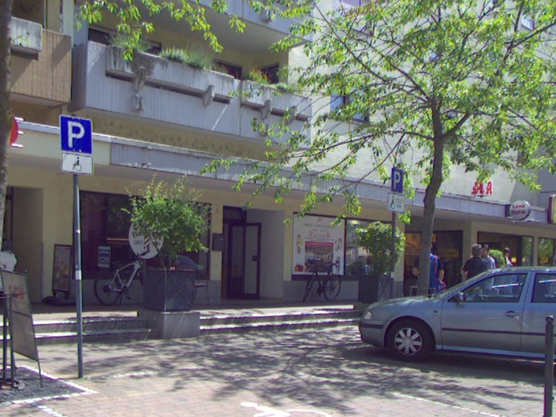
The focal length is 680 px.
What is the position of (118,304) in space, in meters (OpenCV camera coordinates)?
(-3.41, 1.96, 14.07)

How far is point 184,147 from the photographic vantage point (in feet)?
52.6

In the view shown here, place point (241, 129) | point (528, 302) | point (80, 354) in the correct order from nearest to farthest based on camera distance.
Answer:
point (80, 354) < point (528, 302) < point (241, 129)

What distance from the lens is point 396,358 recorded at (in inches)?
397

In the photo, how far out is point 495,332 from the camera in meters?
9.64

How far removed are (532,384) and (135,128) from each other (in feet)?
31.9

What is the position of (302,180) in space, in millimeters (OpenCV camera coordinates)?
(520, -591, 15862)

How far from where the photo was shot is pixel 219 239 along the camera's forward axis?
54.3ft

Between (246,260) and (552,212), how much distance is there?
40.1 feet

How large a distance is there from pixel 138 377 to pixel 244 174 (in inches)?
291

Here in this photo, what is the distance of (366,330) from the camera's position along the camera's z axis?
10.3 metres

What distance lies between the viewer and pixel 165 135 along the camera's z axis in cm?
1561

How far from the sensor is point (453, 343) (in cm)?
985

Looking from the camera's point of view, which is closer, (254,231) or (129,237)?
(129,237)

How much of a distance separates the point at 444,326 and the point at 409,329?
490 millimetres

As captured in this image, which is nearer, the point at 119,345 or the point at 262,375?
the point at 262,375

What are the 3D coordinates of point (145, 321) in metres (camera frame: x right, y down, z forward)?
(-2.26, 1.85, 11.28)

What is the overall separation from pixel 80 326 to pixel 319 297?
10005 mm

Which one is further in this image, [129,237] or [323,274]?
[323,274]

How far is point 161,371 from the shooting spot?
8109 millimetres

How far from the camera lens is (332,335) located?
12.6 metres

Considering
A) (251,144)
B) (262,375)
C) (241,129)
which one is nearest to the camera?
(262,375)

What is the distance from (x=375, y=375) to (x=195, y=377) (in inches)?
91.8
